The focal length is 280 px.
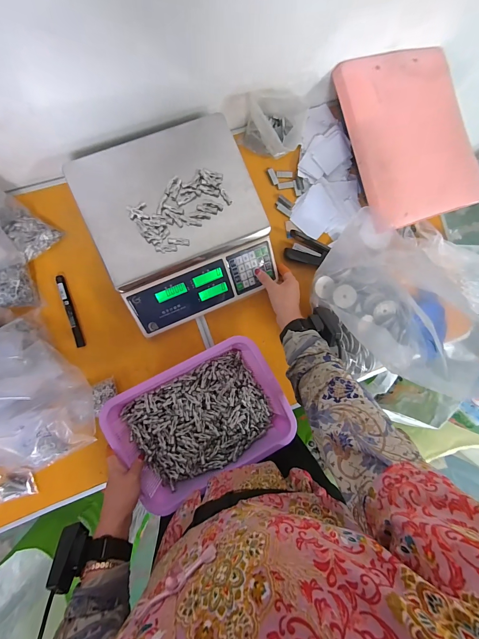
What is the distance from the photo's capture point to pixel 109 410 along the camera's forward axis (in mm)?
481

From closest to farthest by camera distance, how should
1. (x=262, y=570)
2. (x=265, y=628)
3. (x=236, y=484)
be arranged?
1. (x=265, y=628)
2. (x=262, y=570)
3. (x=236, y=484)

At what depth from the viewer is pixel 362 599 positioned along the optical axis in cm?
17.0

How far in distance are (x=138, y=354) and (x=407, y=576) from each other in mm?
498

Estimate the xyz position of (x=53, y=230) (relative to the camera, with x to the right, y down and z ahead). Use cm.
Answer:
(-35.1, -16.8, 53.0)

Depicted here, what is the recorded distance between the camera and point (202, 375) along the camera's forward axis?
1.795 feet

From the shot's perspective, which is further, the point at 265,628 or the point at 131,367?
the point at 131,367

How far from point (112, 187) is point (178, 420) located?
1.375ft

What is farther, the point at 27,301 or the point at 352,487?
the point at 27,301

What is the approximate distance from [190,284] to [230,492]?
0.34 m

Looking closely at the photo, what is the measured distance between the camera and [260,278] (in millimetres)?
541

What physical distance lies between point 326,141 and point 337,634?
0.71 metres

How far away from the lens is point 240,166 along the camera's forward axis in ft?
1.62

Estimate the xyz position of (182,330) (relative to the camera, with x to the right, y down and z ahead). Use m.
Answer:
(-0.117, 0.023, 0.577)

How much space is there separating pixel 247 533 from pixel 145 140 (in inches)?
21.87

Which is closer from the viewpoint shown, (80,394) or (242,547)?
(242,547)

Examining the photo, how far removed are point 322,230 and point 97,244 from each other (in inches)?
17.50

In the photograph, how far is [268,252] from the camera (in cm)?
53.8

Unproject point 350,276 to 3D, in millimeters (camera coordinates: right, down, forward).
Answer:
(207, -80, 522)

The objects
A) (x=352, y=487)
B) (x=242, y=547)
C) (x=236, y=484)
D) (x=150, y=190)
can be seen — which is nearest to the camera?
(x=242, y=547)

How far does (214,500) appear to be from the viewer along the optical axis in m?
0.39

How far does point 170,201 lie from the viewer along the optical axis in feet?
1.55

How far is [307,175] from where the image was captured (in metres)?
0.60
